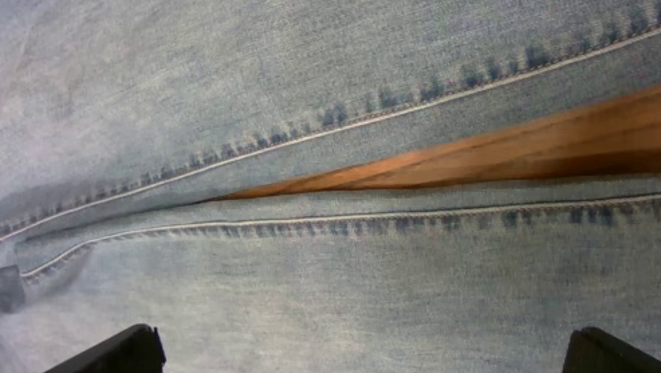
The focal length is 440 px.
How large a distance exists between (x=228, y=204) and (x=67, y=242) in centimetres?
17.9

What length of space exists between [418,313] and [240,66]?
16.9 centimetres

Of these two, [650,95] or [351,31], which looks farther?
[351,31]

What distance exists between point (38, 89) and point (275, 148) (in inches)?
8.09

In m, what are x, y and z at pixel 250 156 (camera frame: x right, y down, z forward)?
(-0.047, -0.018, 0.261)

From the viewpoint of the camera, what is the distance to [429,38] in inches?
7.73

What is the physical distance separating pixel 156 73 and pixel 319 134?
0.117 meters

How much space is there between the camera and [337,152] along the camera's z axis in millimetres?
234

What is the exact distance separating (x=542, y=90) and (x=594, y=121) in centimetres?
2.5

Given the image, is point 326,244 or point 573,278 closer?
point 573,278

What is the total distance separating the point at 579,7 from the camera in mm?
166

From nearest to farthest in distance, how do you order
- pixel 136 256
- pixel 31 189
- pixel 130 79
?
pixel 130 79 < pixel 136 256 < pixel 31 189

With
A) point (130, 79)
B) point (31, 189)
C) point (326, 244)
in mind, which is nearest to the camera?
point (326, 244)

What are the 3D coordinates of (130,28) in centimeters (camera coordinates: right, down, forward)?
(-12.2, -9.7, 27.6)

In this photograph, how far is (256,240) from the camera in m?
0.277

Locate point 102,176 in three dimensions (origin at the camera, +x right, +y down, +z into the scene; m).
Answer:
(-0.164, -0.007, 0.327)

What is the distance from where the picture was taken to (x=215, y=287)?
12.04 inches

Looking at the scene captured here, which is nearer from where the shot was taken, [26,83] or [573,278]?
[573,278]

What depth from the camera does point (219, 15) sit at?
245mm

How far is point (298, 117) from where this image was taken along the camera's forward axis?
0.784 feet

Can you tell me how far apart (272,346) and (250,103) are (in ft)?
0.530

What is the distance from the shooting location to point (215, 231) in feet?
0.955

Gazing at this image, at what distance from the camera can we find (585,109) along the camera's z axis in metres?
0.174
